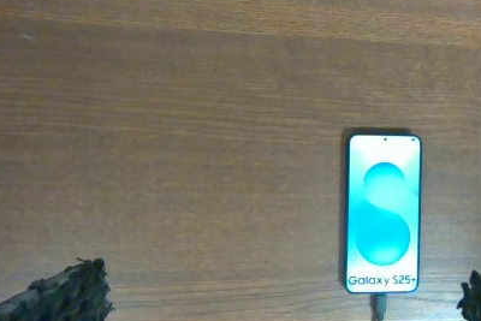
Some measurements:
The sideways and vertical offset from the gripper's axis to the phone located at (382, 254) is 8.8 cm to the right and 19.0 cm down.
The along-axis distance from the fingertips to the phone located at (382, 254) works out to 23.4 cm.
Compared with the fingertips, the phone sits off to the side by 8.8 cm to the right.
